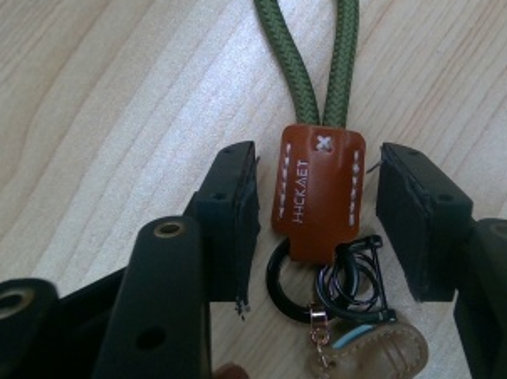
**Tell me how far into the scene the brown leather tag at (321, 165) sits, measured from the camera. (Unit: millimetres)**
Roughly 105 millimetres

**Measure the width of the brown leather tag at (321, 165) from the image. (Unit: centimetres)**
Roughly 2.5 centimetres

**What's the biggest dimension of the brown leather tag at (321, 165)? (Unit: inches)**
Roughly 1.6 inches

